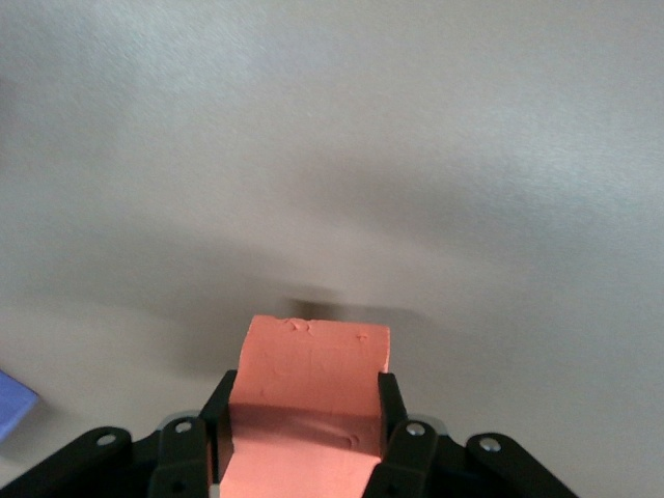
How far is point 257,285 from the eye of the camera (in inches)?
8.56

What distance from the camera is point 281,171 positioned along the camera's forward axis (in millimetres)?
199

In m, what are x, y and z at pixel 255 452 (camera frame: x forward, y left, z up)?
(0.136, 0.027, -0.068)

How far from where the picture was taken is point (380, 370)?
0.496 feet

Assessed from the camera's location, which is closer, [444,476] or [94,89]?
[444,476]

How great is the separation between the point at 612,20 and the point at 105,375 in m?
0.319

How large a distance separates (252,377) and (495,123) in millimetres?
159

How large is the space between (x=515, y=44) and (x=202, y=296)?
0.651 ft

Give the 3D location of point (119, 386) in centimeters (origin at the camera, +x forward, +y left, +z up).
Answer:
(23.6, 12.8, -7.9)

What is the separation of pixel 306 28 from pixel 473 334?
0.181m

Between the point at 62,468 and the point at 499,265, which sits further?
the point at 499,265

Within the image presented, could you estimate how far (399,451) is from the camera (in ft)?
0.341

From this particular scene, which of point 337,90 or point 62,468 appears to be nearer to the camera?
point 62,468

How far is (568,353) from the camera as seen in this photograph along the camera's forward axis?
234mm

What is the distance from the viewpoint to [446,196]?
204mm

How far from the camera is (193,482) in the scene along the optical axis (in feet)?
0.280

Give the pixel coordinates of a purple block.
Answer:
(12, 399)

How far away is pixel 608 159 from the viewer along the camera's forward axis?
0.199 m
